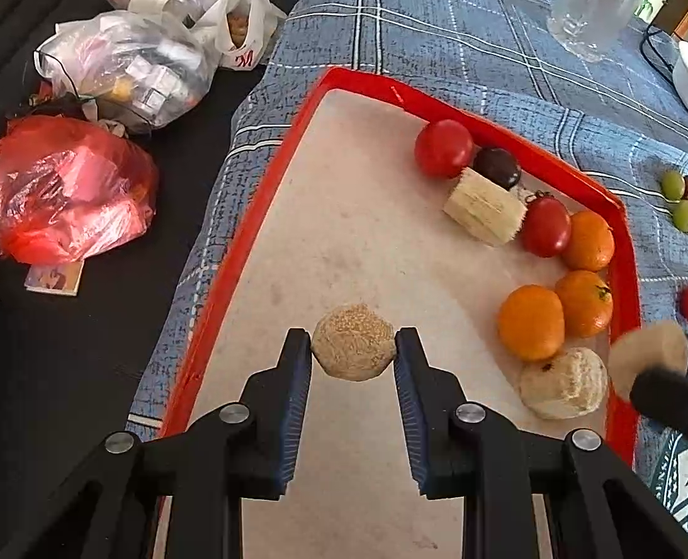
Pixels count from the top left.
What depth does the camera see the red-rimmed rectangular tray at x=238, y=236 at? Reply in plain English.
Answer: It's 137 mm away.
Let me know the depth of the pale ribbed cylinder at x=484, y=205. Reply in plain English.
Answer: Roughly 171 mm.
camera-to-spot at x=204, y=17 minus camera-to-dark plum at x=498, y=166? Reply in plain English.
Answer: Looks like 385 mm.
Who is nearer to the camera, the blue plaid cloth at x=433, y=14 or the spot at x=568, y=340? Reply in plain English.
Answer: The spot at x=568, y=340 is nearer the lens.
What distance separates the spot at x=315, y=529 from the camera? Reply in plain English.
Answer: Approximately 132 mm.
